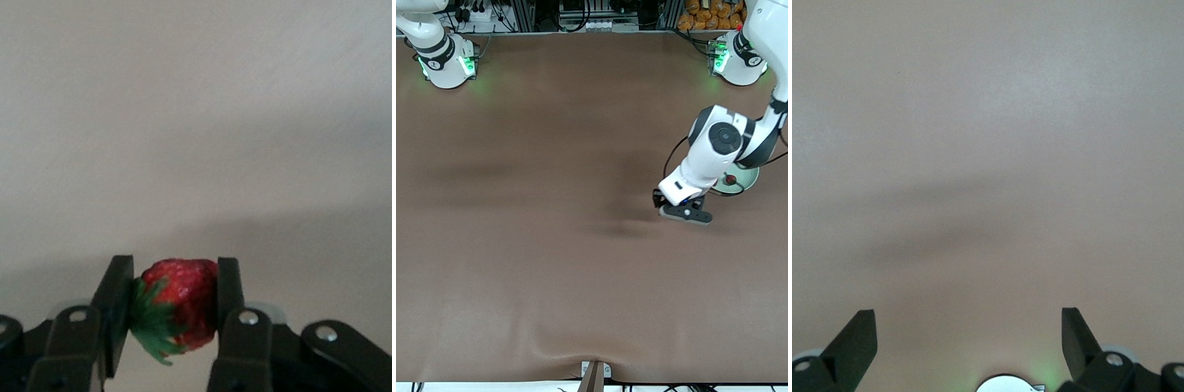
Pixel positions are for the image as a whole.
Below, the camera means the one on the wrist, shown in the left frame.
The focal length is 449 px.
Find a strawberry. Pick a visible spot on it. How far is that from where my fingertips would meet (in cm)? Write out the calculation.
Where the fingertips would meet: at (173, 299), depth ~ 16.4 cm
Strawberry: at (180, 292), depth ~ 13.7 cm
Forward = object depth - fingertip depth = 13.7 - 16.4 = -2.7 cm
Right of the fingertips ~ 0.4 cm
Down from the fingertips ~ -1.2 cm
Straight-line distance = sqrt(forward**2 + right**2 + down**2) = sqrt((-2.7)**2 + 0.4**2 + (-1.2)**2) = 3.0 cm
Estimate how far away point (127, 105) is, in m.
0.231
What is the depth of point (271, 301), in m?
0.239
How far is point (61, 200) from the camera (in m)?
0.227
